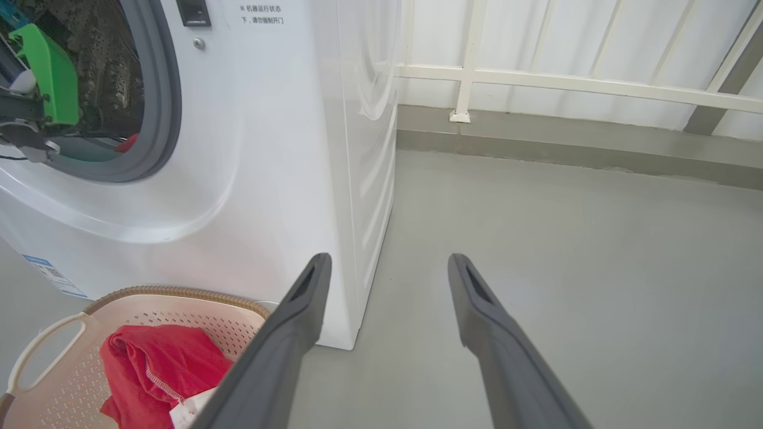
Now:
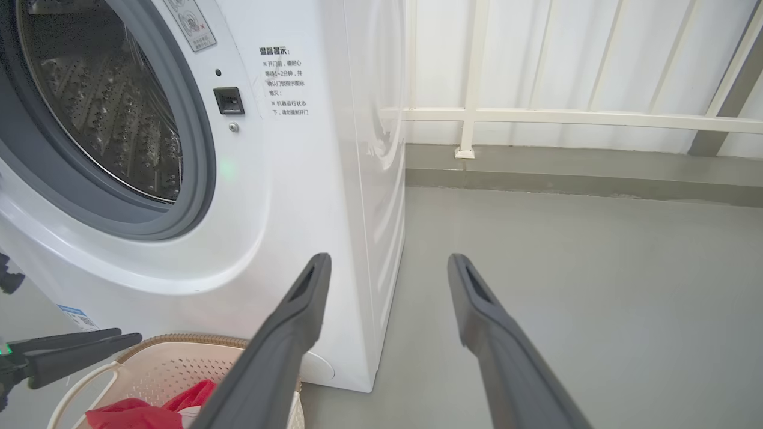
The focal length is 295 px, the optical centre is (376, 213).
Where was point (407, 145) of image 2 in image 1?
[399, 105]
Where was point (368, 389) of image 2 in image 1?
[349, 346]
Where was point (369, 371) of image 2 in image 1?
[350, 328]
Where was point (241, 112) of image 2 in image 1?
[207, 24]
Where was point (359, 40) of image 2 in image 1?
out of view
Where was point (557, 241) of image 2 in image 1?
[547, 210]
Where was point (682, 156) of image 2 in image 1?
[677, 133]
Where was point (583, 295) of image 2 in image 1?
[569, 263]
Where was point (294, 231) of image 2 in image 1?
[270, 172]
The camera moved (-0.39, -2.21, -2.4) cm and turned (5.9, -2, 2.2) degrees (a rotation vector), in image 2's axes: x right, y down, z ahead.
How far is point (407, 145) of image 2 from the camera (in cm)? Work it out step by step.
Match in image 1: (399, 105)
Lens distortion: small
Without the rotation = (399, 105) rotated by (-5.9, 2, -2.2) degrees = (405, 137)
Parallax in y = 137 - 145 = -8 px, too small to triangulate
Depth ≈ 105.2 cm
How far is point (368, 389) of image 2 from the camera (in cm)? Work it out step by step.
Match in image 1: (349, 346)
Lens distortion: small
Without the rotation = (349, 346) rotated by (-5.9, 2, -2.2) degrees = (364, 385)
Parallax in x = 364 - 368 = -4 px, too small to triangulate
Depth ≈ 42.2 cm
